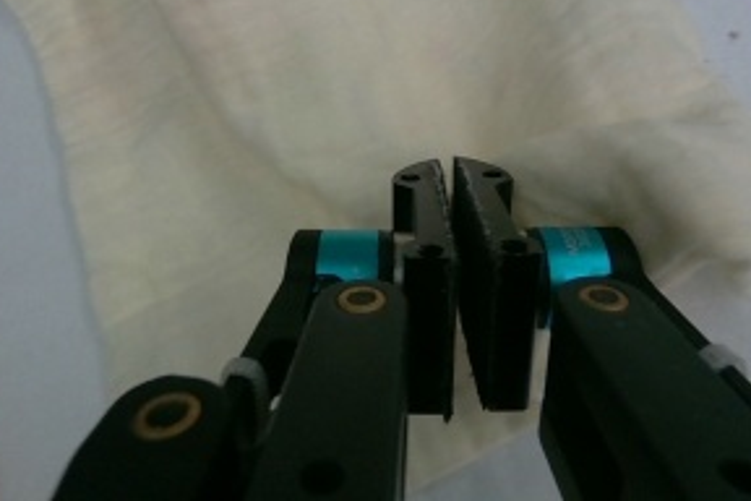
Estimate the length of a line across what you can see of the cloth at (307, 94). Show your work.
True size ≈ 16.0 cm
Edges: (58, 130), (693, 39)
Size in the image = √((693 − 58)² + (130 − 39)²) = 641 px
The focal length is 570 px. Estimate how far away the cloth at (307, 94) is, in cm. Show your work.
Depth = focal length × true size / size in the image = 570 × 16.0 / 641 = 14.2 cm
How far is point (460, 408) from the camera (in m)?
0.112
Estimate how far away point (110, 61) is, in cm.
15.5
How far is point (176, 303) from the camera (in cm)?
13.1
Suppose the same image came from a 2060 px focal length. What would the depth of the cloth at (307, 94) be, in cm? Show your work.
Depth = focal length × true size / size in the image = 2060 × 16.0 / 641 = 51.4 cm
